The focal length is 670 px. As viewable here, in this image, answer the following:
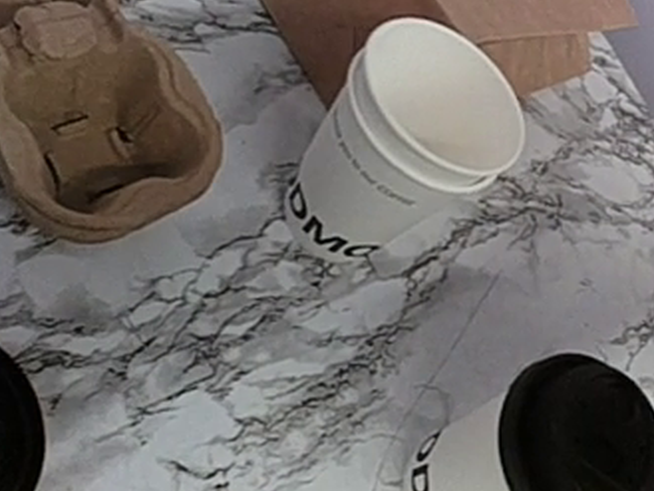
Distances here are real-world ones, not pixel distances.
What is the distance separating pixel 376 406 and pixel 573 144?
0.32 meters

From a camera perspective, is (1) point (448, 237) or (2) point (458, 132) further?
(1) point (448, 237)

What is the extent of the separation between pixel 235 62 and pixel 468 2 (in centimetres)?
15.2

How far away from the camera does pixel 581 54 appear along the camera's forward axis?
0.58 metres

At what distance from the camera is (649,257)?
53.0cm

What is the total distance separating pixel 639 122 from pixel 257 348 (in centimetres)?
49.2

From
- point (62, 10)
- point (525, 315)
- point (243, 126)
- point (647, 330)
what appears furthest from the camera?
point (647, 330)

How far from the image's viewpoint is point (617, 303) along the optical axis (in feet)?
1.59

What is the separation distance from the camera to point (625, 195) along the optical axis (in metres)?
0.56

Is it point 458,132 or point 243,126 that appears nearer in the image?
point 458,132

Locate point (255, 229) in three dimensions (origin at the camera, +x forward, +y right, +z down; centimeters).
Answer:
(37.2, -4.0, -0.9)

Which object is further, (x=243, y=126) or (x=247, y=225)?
(x=243, y=126)

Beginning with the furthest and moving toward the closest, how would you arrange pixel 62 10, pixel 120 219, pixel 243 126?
1. pixel 243 126
2. pixel 62 10
3. pixel 120 219

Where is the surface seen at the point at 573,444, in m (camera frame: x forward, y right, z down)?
(0.246, 0.095, 0.080)

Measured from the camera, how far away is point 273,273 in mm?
366

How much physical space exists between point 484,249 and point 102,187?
0.25 meters

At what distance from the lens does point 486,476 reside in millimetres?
261

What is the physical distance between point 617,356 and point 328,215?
259 mm

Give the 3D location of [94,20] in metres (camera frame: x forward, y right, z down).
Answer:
(0.319, -0.122, -0.111)

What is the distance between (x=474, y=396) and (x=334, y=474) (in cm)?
10.6

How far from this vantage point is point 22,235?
30.9 cm

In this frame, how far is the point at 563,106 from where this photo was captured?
57.2cm

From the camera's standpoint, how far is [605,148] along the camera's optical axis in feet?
1.89
